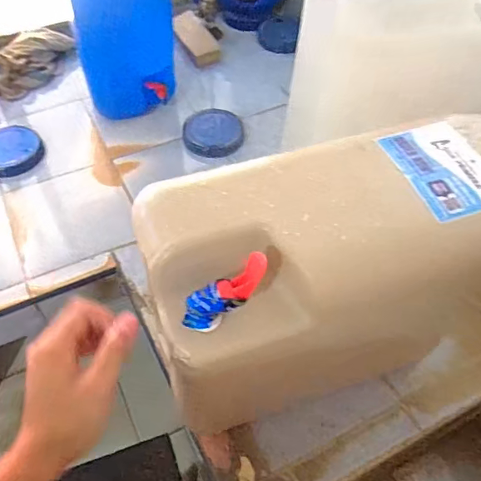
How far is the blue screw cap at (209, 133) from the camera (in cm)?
91.6
